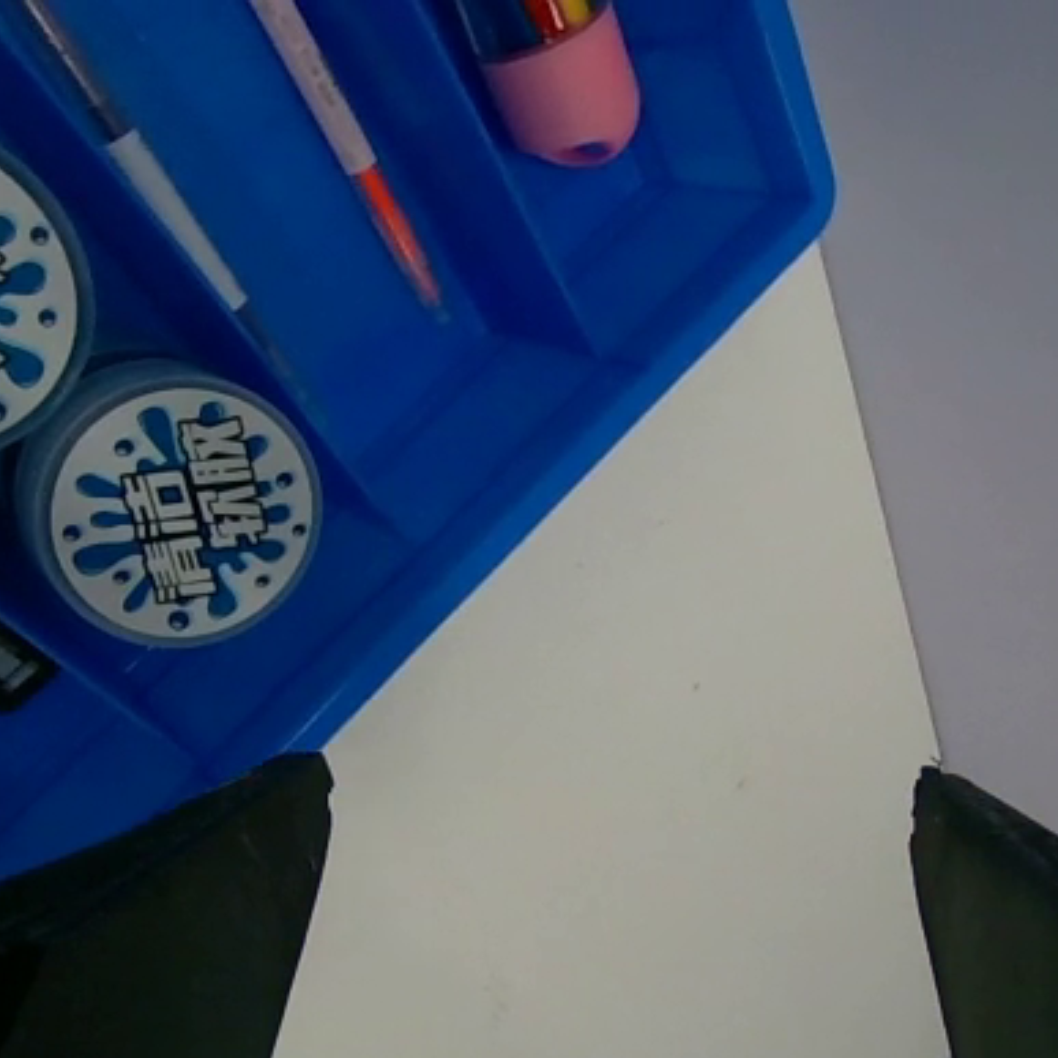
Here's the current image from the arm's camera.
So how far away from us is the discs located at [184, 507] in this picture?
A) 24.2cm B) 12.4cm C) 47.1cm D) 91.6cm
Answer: A
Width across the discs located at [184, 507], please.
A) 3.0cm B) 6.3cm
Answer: B
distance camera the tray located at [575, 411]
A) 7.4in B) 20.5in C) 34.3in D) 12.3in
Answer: D
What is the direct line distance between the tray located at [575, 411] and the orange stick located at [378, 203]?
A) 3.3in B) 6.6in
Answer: A
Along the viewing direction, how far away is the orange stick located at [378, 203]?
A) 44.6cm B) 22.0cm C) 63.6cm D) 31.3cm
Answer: D
